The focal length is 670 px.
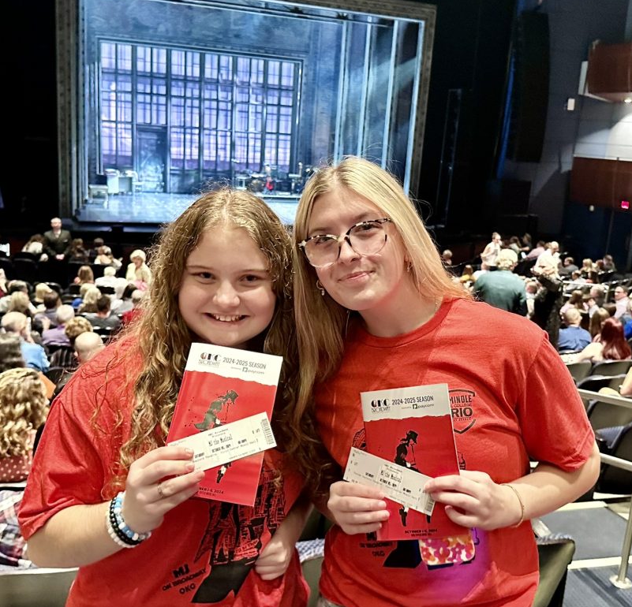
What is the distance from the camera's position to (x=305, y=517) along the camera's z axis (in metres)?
1.53

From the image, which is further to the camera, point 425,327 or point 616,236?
point 616,236

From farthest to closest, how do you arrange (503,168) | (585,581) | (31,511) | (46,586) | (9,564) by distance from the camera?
(503,168)
(585,581)
(9,564)
(46,586)
(31,511)

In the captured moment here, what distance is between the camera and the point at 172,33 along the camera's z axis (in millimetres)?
16856

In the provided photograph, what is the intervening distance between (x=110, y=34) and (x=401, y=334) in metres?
17.0

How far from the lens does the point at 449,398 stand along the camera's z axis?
1312 mm

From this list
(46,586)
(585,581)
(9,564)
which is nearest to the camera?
(46,586)

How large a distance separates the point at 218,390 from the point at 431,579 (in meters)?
0.58

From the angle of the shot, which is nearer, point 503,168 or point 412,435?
point 412,435

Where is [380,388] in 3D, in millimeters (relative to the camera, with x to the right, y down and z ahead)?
(137, 180, 1428)

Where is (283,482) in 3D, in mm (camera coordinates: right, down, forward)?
(-70, 386, 1453)

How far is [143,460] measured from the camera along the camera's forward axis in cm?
121

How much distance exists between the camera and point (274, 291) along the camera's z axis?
1.43 meters

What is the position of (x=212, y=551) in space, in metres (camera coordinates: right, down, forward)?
(-0.21, 0.50, 1.37)

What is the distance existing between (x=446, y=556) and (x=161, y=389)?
0.67 m

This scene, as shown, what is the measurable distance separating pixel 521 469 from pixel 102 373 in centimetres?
90

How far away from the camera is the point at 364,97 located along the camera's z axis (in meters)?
16.7

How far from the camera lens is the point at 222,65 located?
18440 millimetres

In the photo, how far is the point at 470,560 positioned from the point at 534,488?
7.7 inches

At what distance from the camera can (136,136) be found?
1788 cm

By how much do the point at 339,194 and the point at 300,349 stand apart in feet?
1.12

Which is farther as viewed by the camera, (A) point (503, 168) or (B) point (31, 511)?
(A) point (503, 168)

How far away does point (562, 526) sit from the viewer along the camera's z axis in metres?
3.45
